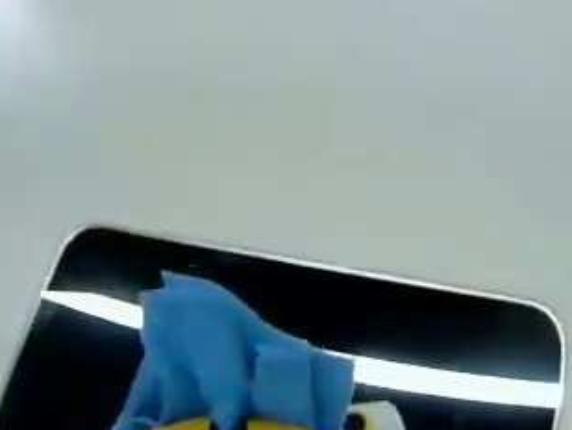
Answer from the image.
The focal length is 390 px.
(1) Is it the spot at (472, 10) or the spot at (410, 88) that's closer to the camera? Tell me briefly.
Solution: The spot at (410, 88), I think.
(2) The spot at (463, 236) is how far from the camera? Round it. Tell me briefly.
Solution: About 15 centimeters.
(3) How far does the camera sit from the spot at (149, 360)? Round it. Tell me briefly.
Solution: Close to 12 centimeters.
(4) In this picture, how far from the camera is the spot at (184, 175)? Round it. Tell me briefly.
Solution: About 19 centimeters from the camera.
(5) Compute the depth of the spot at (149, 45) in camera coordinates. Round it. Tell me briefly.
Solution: Around 27 centimeters.
